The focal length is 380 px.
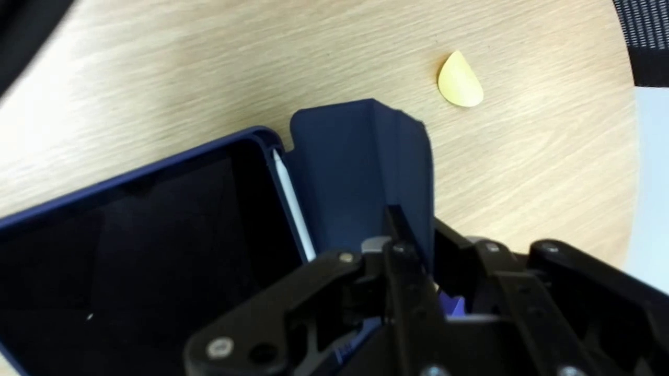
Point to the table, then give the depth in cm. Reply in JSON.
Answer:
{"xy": [208, 67], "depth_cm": 24.2}

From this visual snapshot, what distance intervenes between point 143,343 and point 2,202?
0.415 ft

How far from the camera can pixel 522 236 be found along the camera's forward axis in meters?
0.455

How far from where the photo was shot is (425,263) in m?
0.134

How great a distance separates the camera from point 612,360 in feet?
0.324

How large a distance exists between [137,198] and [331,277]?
182 millimetres

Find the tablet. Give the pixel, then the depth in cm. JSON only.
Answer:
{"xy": [130, 271], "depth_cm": 25.2}

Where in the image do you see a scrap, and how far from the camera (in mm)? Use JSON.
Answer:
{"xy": [460, 82], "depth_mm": 330}

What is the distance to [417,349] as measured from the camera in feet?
0.246

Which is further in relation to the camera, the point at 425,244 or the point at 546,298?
the point at 425,244

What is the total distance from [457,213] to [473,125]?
89 millimetres

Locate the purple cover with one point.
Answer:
[336, 177]

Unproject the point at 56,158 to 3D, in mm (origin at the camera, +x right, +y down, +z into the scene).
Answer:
(-161, -18, 220)

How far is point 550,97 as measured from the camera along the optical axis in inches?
15.86

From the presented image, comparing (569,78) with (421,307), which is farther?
(569,78)

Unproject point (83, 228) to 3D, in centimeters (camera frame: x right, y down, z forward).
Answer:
(-15.3, 2.3, 23.2)

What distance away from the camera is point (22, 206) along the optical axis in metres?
0.220

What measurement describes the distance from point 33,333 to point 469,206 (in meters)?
0.367

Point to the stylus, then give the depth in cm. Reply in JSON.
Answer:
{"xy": [293, 203], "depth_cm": 28.7}

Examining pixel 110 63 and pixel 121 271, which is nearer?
pixel 110 63

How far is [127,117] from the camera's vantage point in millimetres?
230

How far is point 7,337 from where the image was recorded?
230mm
